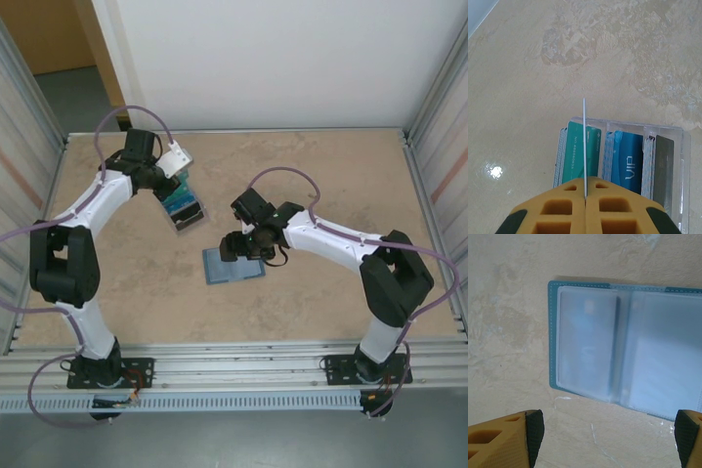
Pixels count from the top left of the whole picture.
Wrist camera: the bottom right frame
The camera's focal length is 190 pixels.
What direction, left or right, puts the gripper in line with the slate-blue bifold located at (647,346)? Right
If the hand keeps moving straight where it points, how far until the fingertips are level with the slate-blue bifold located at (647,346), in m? 0.065 m
